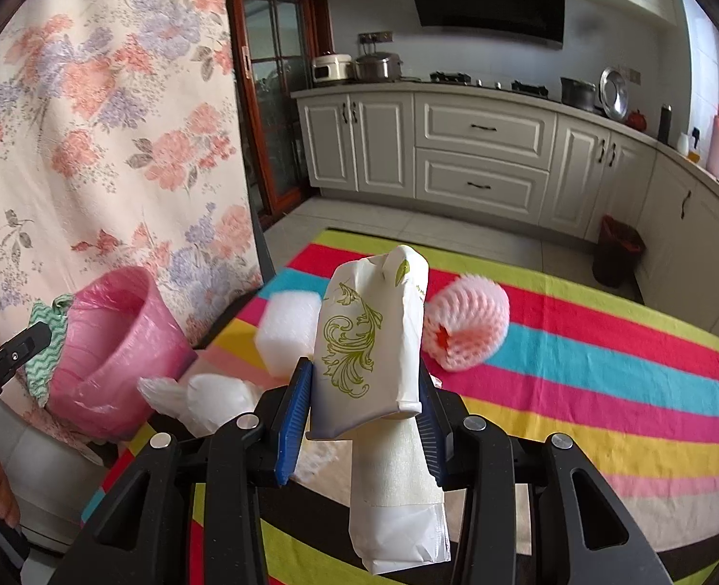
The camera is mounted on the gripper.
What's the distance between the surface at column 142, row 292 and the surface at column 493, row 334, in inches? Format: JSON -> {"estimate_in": 18.8}
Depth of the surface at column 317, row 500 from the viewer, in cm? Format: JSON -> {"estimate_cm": 19.4}
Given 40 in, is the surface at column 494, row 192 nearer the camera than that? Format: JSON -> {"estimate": false}
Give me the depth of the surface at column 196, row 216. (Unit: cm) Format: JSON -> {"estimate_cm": 50.5}
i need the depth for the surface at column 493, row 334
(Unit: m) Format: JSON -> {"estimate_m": 0.243}
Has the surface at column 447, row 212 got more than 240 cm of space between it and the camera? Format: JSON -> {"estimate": false}
